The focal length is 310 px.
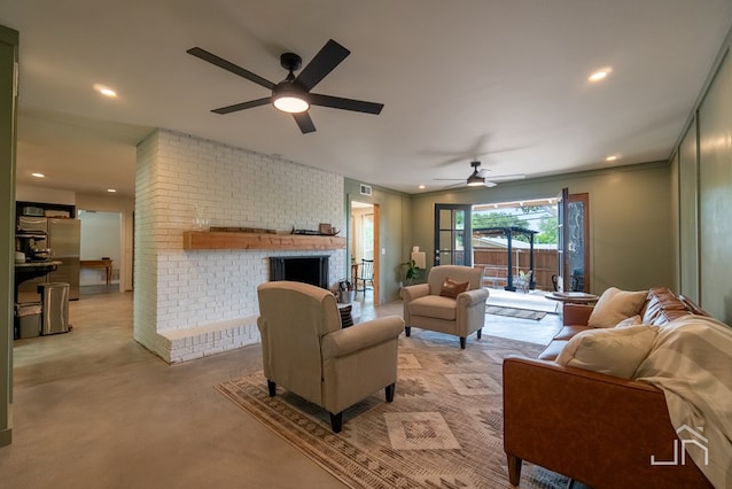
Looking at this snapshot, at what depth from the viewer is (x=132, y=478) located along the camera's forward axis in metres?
1.63

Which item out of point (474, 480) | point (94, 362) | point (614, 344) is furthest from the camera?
point (94, 362)

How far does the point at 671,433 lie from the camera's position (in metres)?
1.16

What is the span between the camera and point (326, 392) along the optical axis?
1997 millimetres

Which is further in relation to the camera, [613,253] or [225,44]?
[613,253]

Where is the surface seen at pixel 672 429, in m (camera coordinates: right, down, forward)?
(1.14, 0.69, 1.15)

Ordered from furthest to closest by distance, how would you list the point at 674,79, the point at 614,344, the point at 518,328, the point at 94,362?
the point at 518,328, the point at 94,362, the point at 674,79, the point at 614,344

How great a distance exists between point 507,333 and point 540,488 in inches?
119

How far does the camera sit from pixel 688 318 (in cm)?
148

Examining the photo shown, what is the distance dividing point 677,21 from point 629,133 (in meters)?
2.27

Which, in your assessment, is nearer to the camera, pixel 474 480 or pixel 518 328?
pixel 474 480

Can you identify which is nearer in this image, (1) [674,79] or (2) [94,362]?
(1) [674,79]

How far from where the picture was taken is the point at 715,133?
94.8 inches

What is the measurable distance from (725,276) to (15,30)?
16.4ft

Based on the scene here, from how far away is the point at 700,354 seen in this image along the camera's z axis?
1.21 meters

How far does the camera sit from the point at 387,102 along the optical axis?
2.85 meters

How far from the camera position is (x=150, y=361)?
10.8 feet

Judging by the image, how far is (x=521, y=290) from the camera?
29.2 ft

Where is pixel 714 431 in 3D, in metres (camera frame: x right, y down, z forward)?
(1.23, 0.66, 1.09)

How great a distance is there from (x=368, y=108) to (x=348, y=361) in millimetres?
1750

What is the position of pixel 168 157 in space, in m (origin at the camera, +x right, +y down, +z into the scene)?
(-2.28, -1.00, 3.55)

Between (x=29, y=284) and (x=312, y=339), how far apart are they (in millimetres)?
6619

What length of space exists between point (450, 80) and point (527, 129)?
1540 mm
